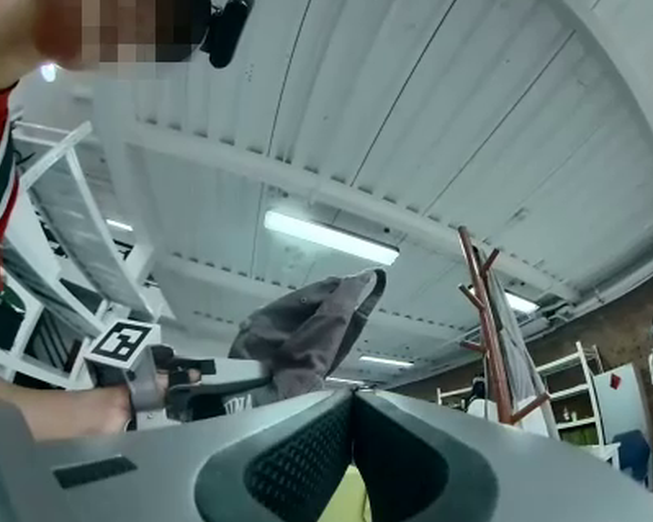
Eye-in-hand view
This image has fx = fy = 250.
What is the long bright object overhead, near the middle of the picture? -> A ceiling light
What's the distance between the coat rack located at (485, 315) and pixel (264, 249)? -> 2.58 meters
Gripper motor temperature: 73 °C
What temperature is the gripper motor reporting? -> The gripper motor is reporting 73 °C.
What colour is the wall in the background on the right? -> The wall in the background on the right is brown.
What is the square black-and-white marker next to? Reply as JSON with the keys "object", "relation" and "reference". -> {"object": "black-and-white square marker", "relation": "next to", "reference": "a person's hand"}
